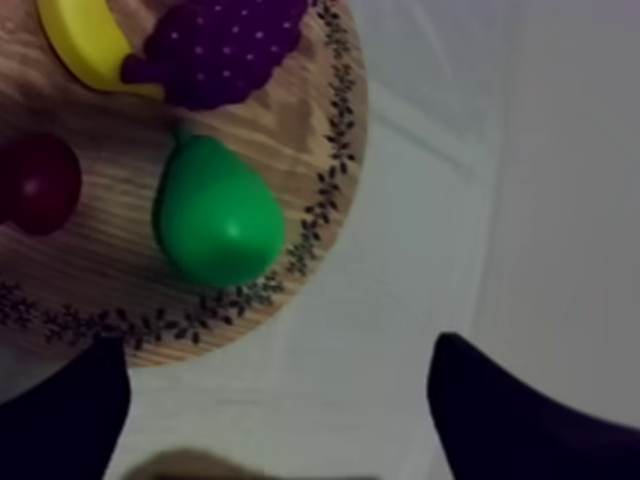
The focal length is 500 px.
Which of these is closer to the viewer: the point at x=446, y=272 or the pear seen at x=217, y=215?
The pear seen at x=217, y=215
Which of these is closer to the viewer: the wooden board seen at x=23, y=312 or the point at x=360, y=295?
The wooden board seen at x=23, y=312
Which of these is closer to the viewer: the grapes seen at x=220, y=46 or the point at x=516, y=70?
The grapes seen at x=220, y=46
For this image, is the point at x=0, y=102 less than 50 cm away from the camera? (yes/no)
Yes
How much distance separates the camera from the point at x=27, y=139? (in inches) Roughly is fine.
7 in
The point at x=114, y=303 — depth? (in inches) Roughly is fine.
10 in
